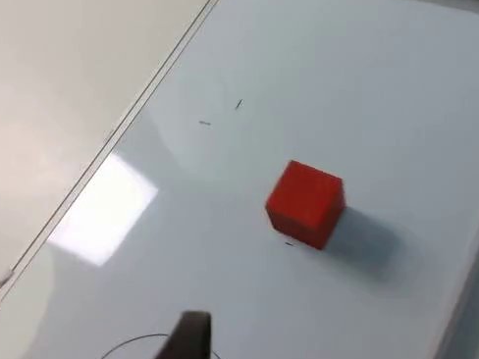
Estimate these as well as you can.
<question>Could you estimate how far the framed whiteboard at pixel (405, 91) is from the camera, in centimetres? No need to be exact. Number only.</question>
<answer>56</answer>
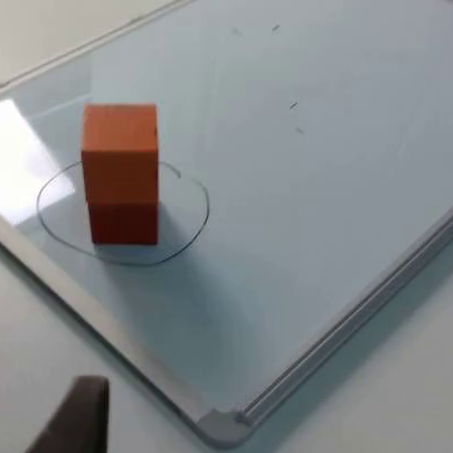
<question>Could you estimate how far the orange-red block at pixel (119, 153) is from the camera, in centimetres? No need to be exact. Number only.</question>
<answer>44</answer>
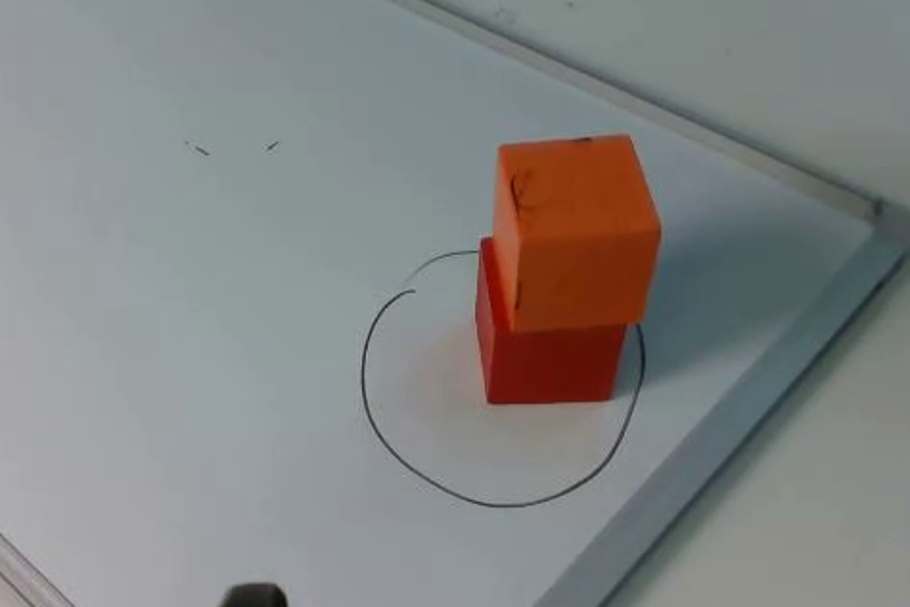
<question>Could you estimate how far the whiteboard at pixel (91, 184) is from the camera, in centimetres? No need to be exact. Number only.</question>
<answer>59</answer>
